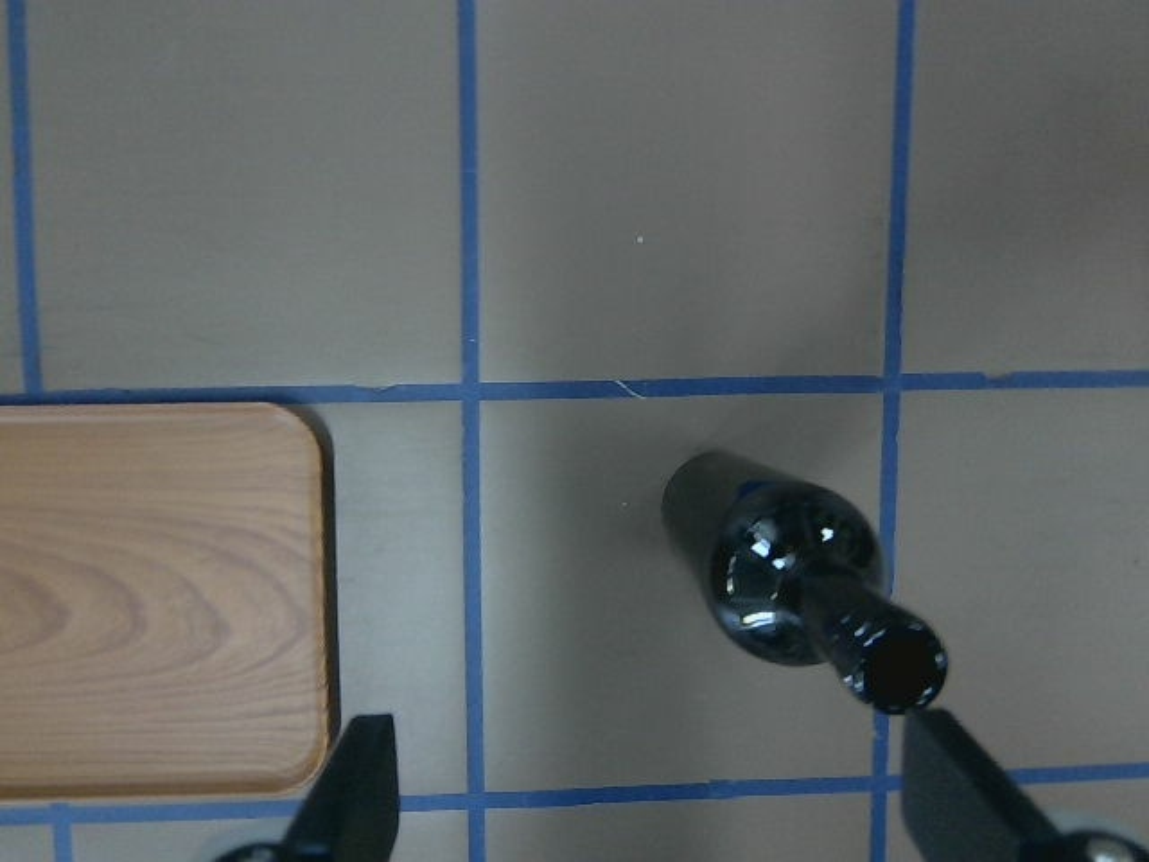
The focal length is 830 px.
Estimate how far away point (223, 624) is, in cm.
48.1
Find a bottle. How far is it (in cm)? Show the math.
Pixel: (783, 555)
Endpoints: (726, 632), (876, 540)
Span in pixels = √((876 - 726)² + (632 - 540)²) = 176 px
Physical span ≈ 6.9 cm
Depth = focal length · physical span / span in pixels = 830 · 6.9 / 176 = 32.5 cm
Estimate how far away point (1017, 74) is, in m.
0.472
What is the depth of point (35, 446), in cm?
46.9
